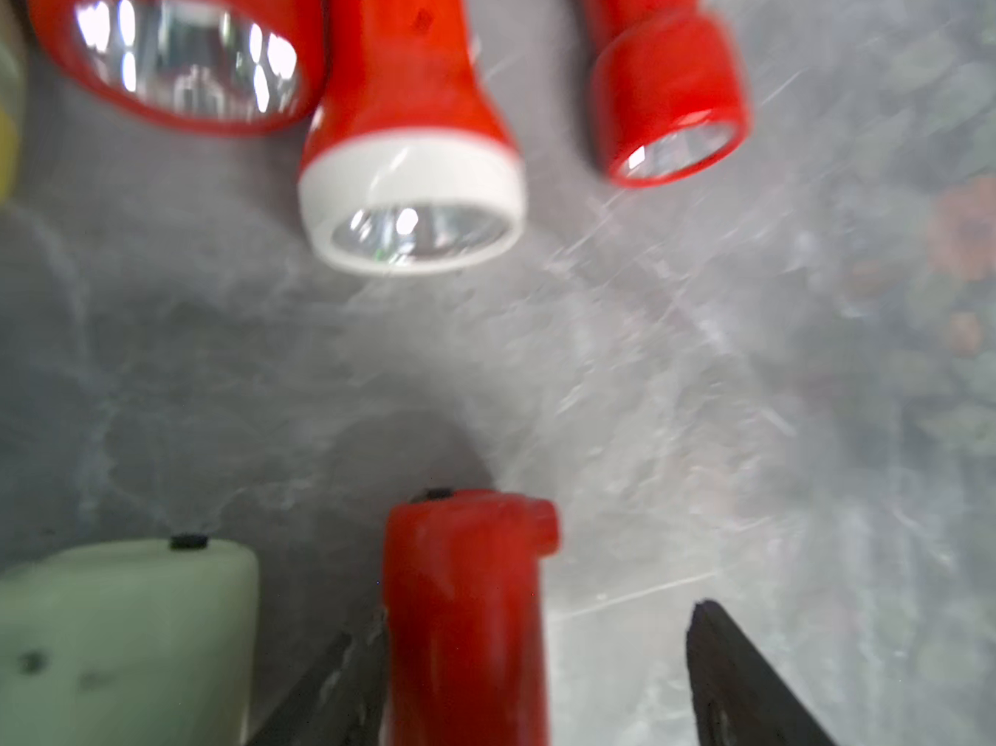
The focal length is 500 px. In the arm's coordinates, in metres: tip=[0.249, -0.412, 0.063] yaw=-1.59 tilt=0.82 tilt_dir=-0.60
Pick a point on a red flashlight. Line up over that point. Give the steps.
Red flashlight: pixel (461, 591)
Going straight down, the gripper lands at: (541, 620)
Offset right in the picture: about -0.017 m
Offset up in the picture: about 0.008 m
Picture right, in the arm's axes = (cos(yaw), sin(yaw)) = (cos(-1.59), sin(-1.59)) = (-0.019, -1.000)
Picture up, in the arm's axes = (-sin(yaw), cos(yaw)) = (1.000, -0.019)
Move = offset right * picture right + offset up * picture up = -0.017 * (-0.019, -1.000) + 0.008 * (1.000, -0.019) = (0.008, 0.017) m
Target = tip + move = (0.249, -0.412) + (0.008, 0.017) = (0.257, -0.395) m
Distance to move = sqrt(0.008^2 + 0.017^2) = 0.019 m
Lined up before the move (within 0.02 m)? 0.019 < 0.02, so yes
